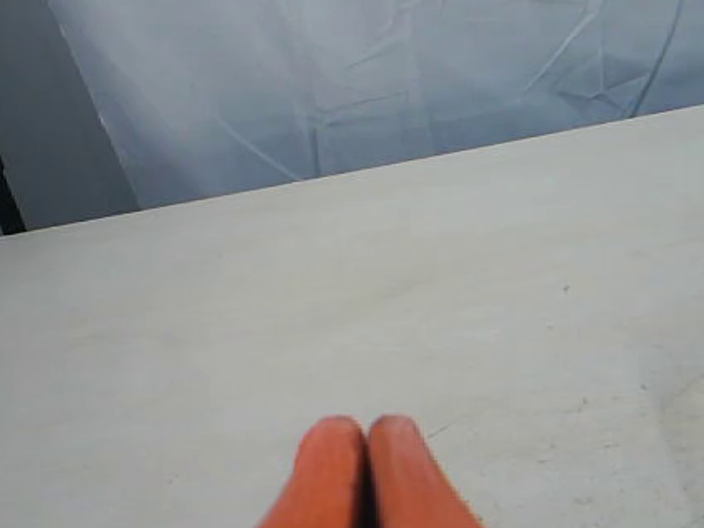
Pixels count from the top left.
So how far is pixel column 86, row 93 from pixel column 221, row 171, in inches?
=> 5.6
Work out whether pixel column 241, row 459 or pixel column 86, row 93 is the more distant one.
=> pixel column 86, row 93
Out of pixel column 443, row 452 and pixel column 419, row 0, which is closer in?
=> pixel column 443, row 452
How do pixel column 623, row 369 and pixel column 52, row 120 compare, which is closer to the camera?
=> pixel column 623, row 369
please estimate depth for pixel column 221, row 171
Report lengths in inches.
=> 31.7
